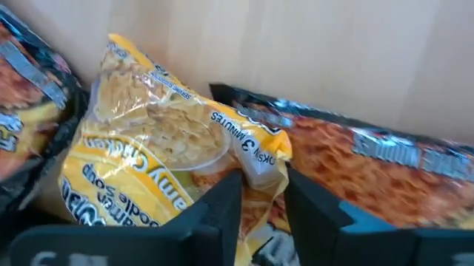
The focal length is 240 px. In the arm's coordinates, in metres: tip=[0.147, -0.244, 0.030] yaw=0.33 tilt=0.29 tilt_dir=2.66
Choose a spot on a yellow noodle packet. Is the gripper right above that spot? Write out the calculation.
Yellow noodle packet: at (160, 148)
Going straight down, the gripper lands at: (261, 177)
Offset right in the picture ≈ -0.044 m
Offset up in the picture ≈ 0.014 m
Picture right, in the arm's axes = (cos(yaw), sin(yaw)) = (cos(0.33), sin(0.33)) = (0.946, 0.324)
Picture up, in the arm's axes = (-sin(yaw), cos(yaw)) = (-0.324, 0.946)
Move = offset right * picture right + offset up * picture up = -0.044 * (0.946, 0.324) + 0.014 * (-0.324, 0.946) = (-0.046, -0.001) m
New position = tip + move = (0.147, -0.244) + (-0.046, -0.001) = (0.101, -0.245) m
Length of the move = sqrt((-0.046)^2 + (-0.001)^2) = 0.046 m
Lined up (within 0.02 m)? 0.046 >= 0.02, so no
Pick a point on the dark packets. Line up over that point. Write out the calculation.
Dark packets: at (385, 166)
Going straight down, the gripper lands at: (261, 177)
Offset right in the picture ≈ 0.056 m
Offset up in the picture ≈ 0.004 m
Picture right, in the arm's axes = (cos(yaw), sin(yaw)) = (cos(0.33), sin(0.33)) = (0.946, 0.324)
Picture up, in the arm's axes = (-sin(yaw), cos(yaw)) = (-0.324, 0.946)
Move = offset right * picture right + offset up * picture up = 0.056 * (0.946, 0.324) + 0.004 * (-0.324, 0.946) = (0.052, 0.022) m
New position = tip + move = (0.147, -0.244) + (0.052, 0.022) = (0.199, -0.222) m
Length of the move = sqrt(0.052^2 + 0.022^2) = 0.056 m
Lined up to begin with (within 0.02 m)? 0.056 >= 0.02, so no
